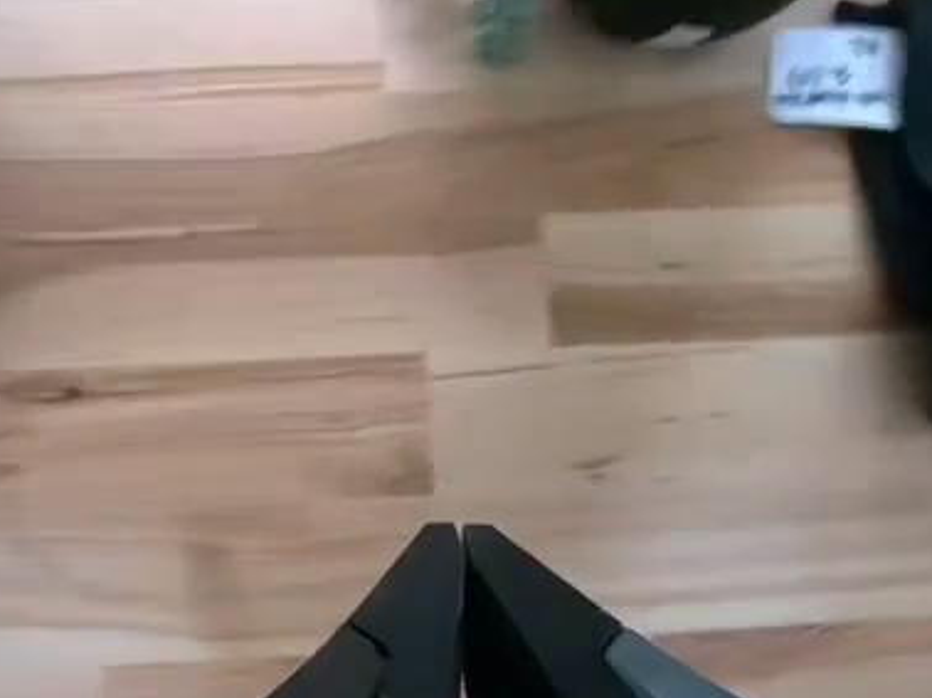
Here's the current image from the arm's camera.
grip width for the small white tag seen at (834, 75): 0.04 m
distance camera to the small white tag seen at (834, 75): 0.27 m
